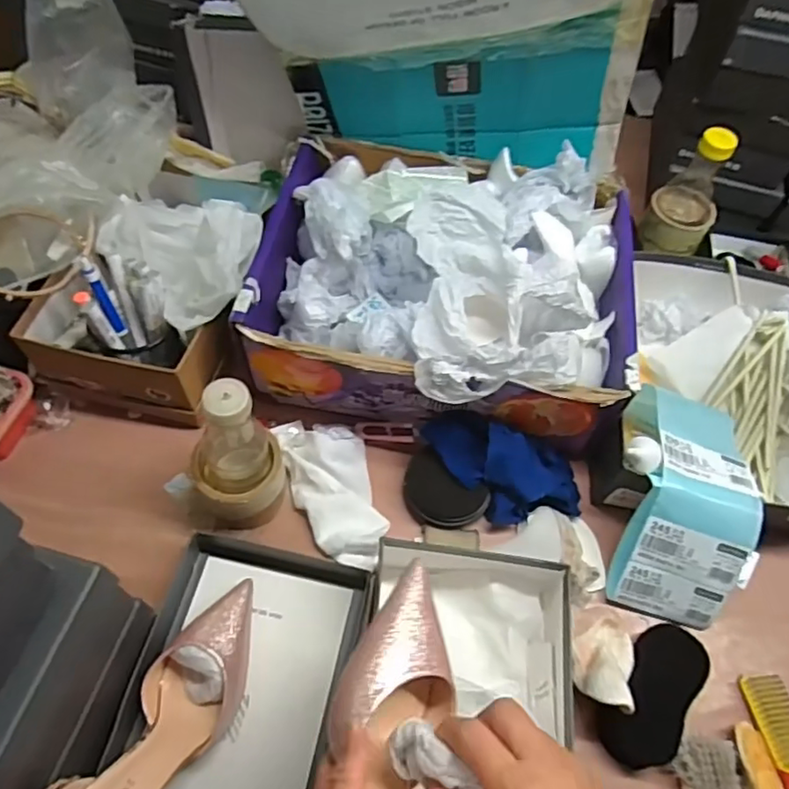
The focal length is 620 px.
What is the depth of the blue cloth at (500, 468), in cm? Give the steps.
Edges: (420, 430), (580, 513)
Physical span ≈ 19.3 cm
Apparent span = √((580 − 420)² + (513 − 430)²) = 180 px
Distance from the camera = focal length × physical span ÷ apparent span = 620 × 19.3 ÷ 180 = 66.5 cm
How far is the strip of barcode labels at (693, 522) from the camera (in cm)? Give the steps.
Edges: (701, 403), (678, 624)
Physical span ≈ 23.0 cm
Apparent span = √((701 − 678)² + (624 − 403)²) = 222 px
Distance from the camera = focal length × physical span ÷ apparent span = 620 × 23.0 ÷ 222 = 64.2 cm
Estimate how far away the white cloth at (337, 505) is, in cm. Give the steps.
Edges: (317, 425), (363, 569)
Physical span ≈ 16.2 cm
Apparent span = √((363 − 317)² + (569 − 425)²) = 151 px
Distance from the camera = focal length × physical span ÷ apparent span = 620 × 16.2 ÷ 151 = 66.5 cm
